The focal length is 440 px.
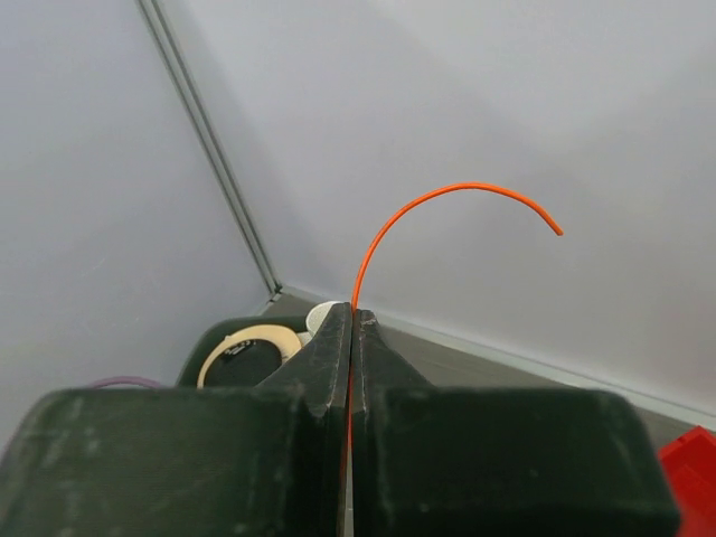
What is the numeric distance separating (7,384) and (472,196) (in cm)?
75.9

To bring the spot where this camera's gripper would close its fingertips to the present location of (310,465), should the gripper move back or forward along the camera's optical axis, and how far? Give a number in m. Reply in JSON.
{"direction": "back", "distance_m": 0.097}

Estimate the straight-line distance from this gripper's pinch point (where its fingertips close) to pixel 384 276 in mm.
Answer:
709

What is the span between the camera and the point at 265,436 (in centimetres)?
3.4

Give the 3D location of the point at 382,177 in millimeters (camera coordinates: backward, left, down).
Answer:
(-700, -36, -144)

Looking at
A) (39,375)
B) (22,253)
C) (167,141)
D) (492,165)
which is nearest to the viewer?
(492,165)

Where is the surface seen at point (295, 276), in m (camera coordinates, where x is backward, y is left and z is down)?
(-1.040, 0.151, 0.021)

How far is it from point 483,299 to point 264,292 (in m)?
0.568

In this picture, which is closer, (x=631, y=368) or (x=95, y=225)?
(x=631, y=368)

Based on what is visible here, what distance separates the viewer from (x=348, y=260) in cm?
88.7

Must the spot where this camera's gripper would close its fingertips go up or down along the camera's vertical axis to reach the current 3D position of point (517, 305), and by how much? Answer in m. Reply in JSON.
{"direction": "down", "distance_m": 0.044}

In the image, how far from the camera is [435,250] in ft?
2.416

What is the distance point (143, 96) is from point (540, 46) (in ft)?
2.062

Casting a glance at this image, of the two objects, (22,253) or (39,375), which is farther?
(39,375)

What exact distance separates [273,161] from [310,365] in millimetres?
776

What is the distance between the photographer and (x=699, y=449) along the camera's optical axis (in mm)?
540

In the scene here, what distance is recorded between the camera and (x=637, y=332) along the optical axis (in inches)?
24.49

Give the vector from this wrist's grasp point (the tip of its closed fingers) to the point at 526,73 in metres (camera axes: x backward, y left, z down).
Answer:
(-0.339, -0.190, -0.237)

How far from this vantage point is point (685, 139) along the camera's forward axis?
0.446 m

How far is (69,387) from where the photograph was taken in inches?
29.37

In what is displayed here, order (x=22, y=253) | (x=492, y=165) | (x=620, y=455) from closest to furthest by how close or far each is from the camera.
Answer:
(x=620, y=455), (x=492, y=165), (x=22, y=253)

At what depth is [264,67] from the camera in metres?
0.687

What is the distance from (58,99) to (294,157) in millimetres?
362

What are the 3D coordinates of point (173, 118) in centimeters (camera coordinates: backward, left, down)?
(-79.4, 33.9, -27.3)

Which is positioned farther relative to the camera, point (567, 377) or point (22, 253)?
point (567, 377)

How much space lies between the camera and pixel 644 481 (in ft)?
0.100

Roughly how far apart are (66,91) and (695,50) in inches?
31.03
